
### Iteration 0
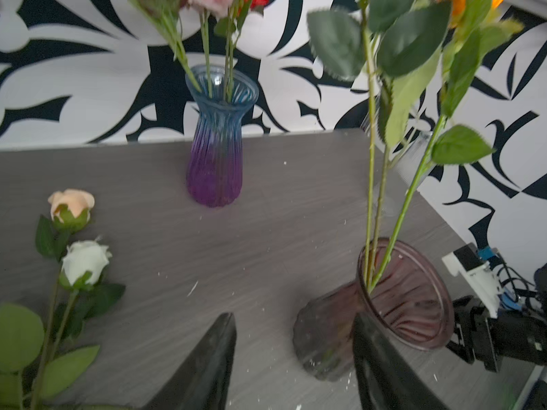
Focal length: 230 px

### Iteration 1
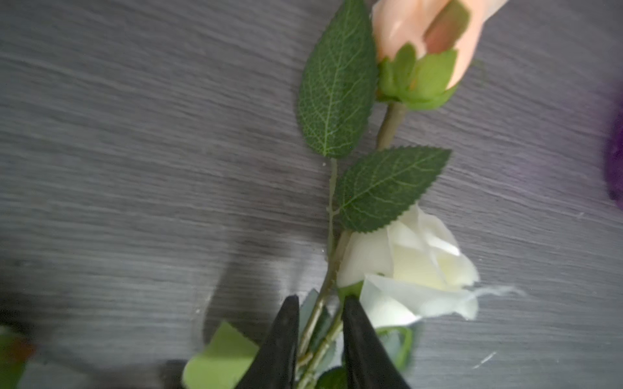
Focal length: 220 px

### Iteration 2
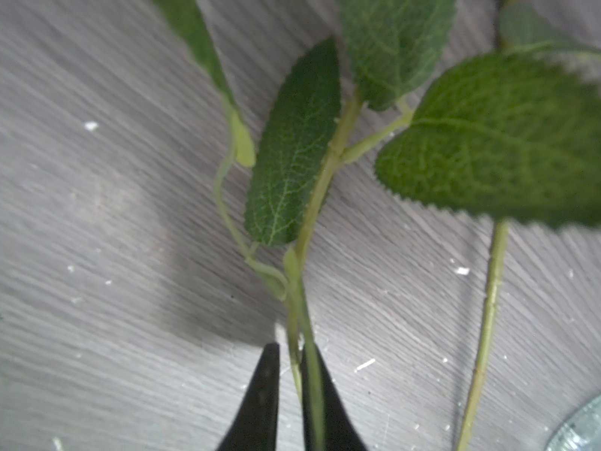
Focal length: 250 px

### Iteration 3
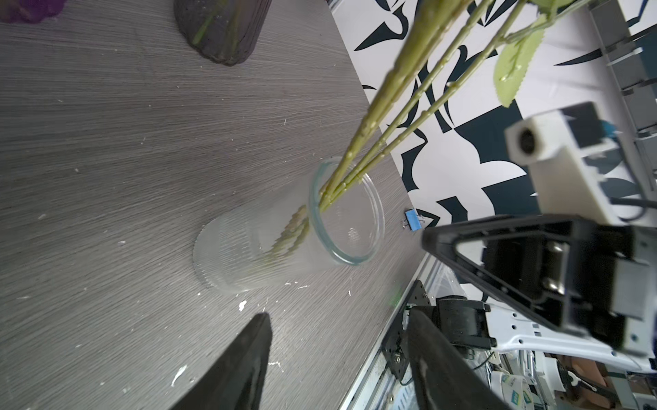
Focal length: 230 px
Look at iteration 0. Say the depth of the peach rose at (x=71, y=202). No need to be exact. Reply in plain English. The peach rose at (x=71, y=202) sits about 0.37 m away.
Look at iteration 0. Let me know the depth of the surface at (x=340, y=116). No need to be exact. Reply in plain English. About 0.78 m from the camera.
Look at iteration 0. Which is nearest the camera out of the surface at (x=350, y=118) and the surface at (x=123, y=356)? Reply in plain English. Closer: the surface at (x=123, y=356)
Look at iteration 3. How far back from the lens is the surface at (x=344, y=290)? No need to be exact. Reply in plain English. The camera is 0.39 m from the surface at (x=344, y=290).
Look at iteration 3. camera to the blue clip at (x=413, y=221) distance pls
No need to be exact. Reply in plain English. The depth is 0.60 m.
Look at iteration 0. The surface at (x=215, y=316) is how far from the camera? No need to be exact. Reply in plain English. Somewhere near 0.36 m.
